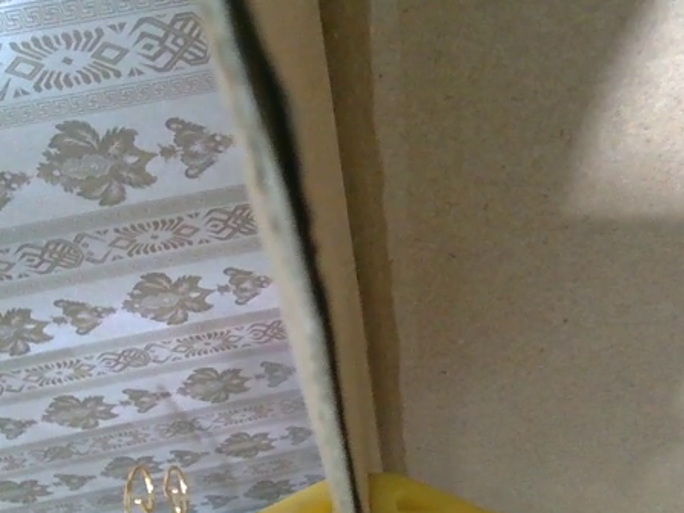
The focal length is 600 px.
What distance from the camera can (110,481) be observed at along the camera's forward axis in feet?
2.33

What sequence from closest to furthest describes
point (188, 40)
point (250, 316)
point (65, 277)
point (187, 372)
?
point (188, 40) → point (65, 277) → point (250, 316) → point (187, 372)

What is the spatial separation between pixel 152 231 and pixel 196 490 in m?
0.47

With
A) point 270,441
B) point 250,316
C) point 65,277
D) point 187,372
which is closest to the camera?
point 65,277

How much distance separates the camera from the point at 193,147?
1.278 ft

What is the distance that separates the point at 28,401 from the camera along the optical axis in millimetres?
566

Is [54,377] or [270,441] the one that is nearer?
[54,377]

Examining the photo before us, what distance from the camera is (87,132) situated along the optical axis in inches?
14.54

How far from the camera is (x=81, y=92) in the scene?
35.0 cm

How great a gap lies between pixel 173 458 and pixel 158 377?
0.18m

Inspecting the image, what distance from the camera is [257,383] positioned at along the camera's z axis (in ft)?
2.00

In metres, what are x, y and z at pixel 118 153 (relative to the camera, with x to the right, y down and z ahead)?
(-0.141, -0.065, 0.384)

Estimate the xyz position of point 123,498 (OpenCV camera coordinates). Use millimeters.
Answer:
(-278, 308, 751)

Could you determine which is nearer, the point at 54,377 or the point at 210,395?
the point at 54,377

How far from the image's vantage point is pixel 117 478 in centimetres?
71.0

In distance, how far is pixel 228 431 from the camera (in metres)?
0.67

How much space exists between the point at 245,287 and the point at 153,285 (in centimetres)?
7.2

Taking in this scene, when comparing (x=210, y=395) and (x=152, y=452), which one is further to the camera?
(x=152, y=452)

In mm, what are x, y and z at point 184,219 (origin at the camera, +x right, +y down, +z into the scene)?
(-113, -26, 432)

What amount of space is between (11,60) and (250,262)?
212 millimetres

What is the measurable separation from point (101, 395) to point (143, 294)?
0.16m

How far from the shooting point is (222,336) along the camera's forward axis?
540mm

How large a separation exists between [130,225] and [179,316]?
0.11 meters
